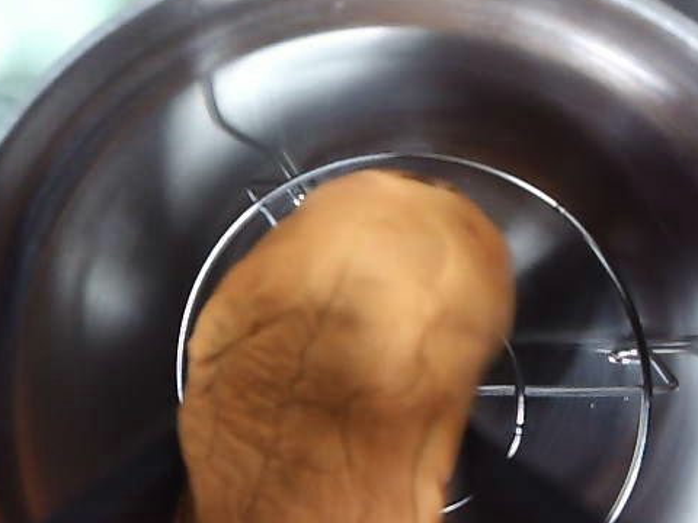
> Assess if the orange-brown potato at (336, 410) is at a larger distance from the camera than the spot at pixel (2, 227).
No.
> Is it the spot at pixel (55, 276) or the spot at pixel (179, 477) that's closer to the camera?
The spot at pixel (179, 477).
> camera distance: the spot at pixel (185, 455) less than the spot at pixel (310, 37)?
Yes.
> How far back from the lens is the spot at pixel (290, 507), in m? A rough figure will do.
0.09m.
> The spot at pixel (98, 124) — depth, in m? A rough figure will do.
0.13m.
